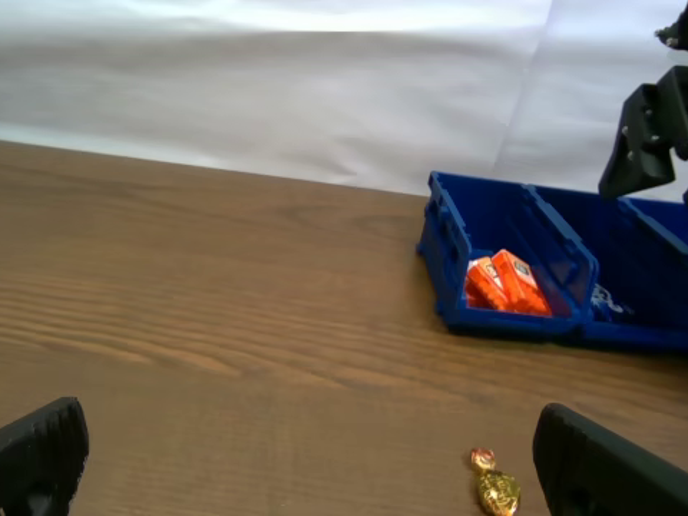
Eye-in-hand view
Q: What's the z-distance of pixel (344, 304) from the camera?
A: roughly 40.4 cm
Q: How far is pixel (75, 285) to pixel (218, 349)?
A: roughly 14.1 cm
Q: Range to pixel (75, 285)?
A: roughly 36.5 cm
